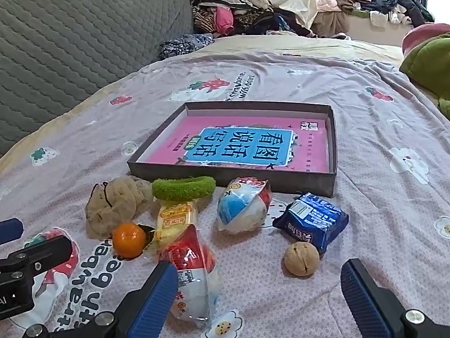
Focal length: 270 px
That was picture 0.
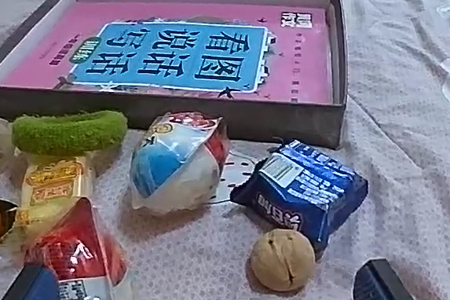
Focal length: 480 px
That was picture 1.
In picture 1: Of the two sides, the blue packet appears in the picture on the right.
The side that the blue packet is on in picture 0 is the right.
